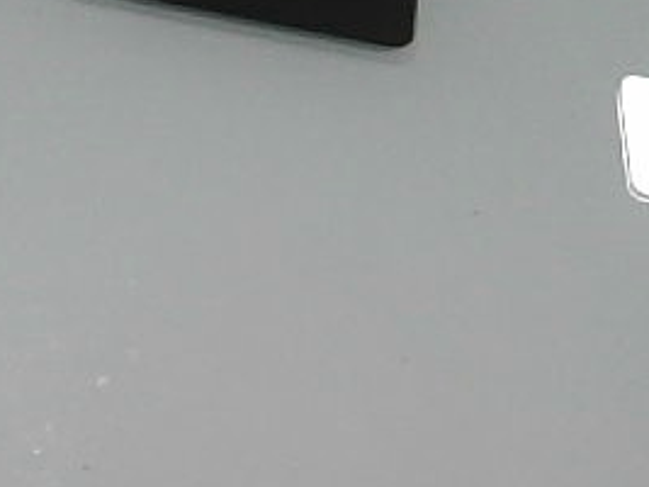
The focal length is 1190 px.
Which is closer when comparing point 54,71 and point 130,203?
point 130,203

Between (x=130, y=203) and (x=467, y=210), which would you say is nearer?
(x=130, y=203)

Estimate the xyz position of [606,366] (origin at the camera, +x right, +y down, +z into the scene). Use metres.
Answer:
(0.105, 0.047, 0.463)

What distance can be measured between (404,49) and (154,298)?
187mm

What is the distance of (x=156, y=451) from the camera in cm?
39.8

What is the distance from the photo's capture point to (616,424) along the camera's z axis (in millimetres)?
447

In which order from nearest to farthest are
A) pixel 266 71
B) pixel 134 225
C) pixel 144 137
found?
pixel 134 225 < pixel 144 137 < pixel 266 71

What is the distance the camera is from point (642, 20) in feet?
1.985

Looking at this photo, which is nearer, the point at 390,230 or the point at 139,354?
the point at 139,354

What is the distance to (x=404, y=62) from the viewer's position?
55.2 centimetres

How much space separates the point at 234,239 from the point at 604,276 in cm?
14.8

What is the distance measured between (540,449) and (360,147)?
151mm

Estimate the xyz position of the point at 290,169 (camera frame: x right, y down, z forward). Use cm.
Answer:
(-1.4, -3.0, 49.6)

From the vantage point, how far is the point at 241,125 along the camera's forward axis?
0.506m

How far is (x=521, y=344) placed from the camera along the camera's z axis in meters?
0.461

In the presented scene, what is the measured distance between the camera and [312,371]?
1.420ft

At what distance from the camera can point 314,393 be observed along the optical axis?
42.7cm

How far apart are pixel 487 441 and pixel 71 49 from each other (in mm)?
241

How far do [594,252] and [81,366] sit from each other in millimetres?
215

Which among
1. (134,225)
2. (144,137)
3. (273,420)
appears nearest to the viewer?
(273,420)

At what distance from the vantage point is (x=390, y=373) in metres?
0.440

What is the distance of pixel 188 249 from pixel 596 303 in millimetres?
161

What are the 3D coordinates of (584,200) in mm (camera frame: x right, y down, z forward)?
(107, -17, 518)
